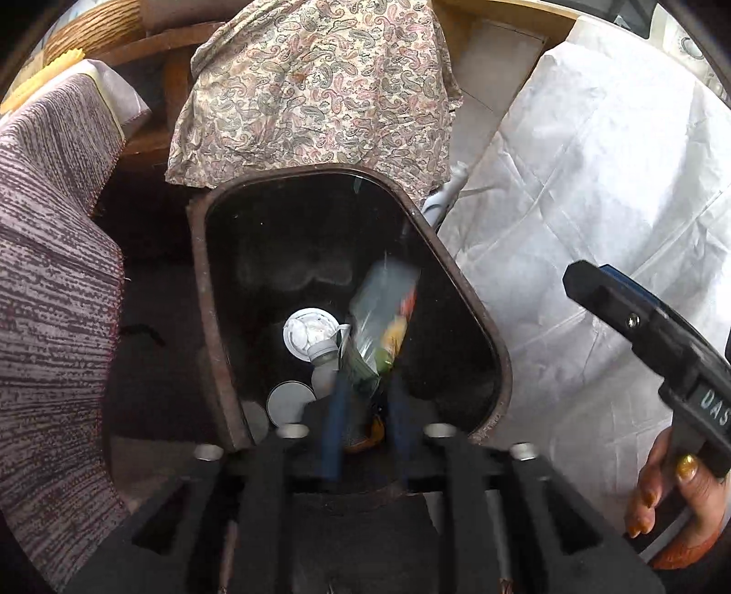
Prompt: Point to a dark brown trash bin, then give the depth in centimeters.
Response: column 200, row 283, 17.6 centimetres

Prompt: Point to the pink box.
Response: I can't spot any pink box.

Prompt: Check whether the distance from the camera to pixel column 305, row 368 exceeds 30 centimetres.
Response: Yes.

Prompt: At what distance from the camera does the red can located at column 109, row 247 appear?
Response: I can't see the red can here.

